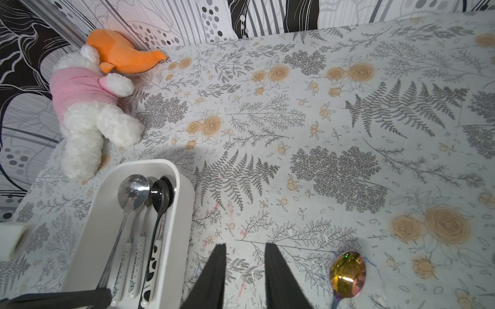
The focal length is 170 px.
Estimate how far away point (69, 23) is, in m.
0.518
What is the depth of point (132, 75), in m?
0.510
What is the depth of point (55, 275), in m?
0.329
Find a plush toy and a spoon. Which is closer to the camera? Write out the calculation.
Plush toy: at (119, 56), depth ≈ 45.4 cm
Spoon: at (348, 271), depth ≈ 19.5 cm
Compare the depths: 19.5 < 45.4
Closer: spoon
